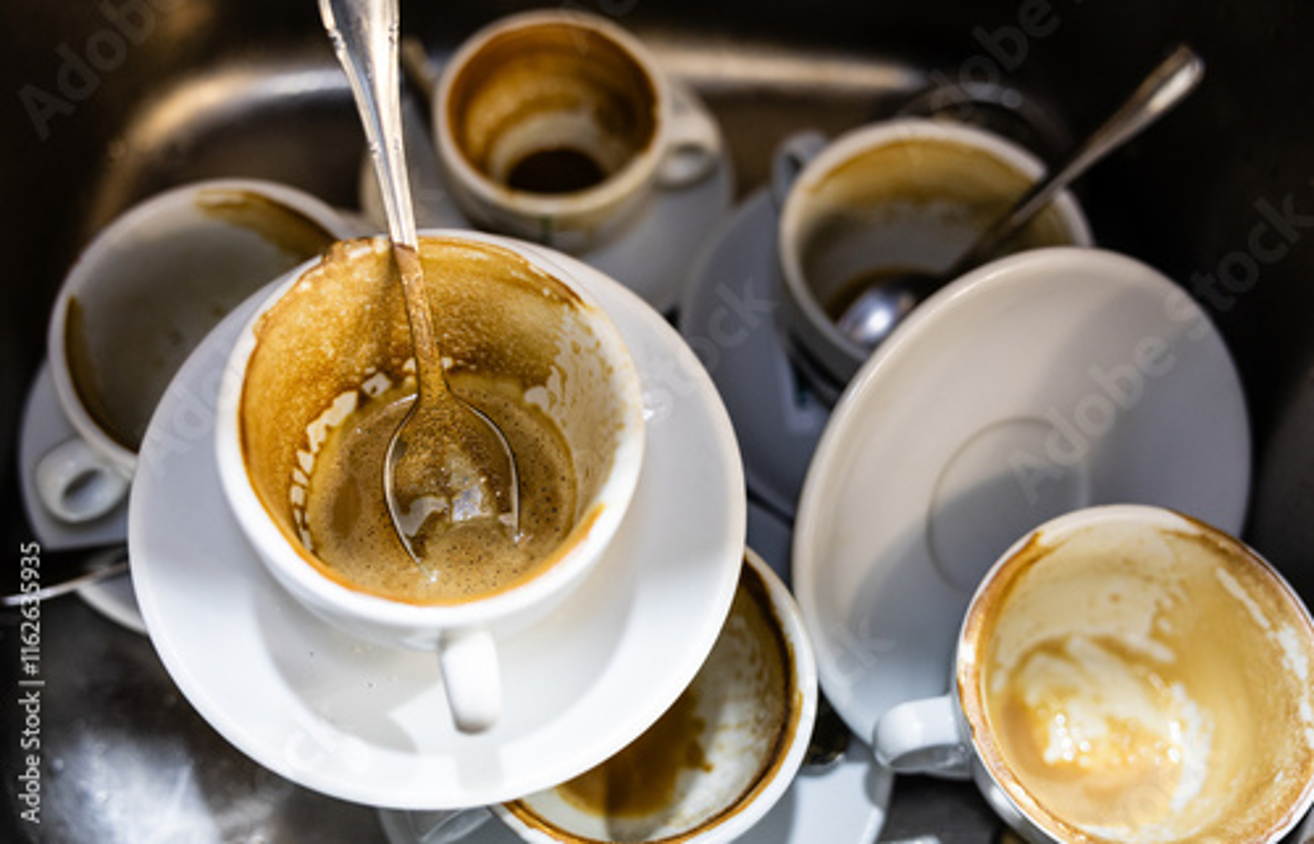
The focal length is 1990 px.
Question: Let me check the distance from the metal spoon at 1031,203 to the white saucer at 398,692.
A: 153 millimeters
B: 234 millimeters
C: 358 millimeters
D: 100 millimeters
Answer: B

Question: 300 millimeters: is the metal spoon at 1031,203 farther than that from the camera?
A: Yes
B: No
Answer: A

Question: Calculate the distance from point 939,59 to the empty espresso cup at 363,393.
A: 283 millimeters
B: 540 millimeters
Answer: A

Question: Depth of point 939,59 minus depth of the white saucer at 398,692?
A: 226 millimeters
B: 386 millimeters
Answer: A

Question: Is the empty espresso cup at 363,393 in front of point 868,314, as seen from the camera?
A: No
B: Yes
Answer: B

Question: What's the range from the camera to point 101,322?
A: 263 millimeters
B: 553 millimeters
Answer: B

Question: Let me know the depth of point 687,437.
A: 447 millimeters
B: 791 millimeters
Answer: A

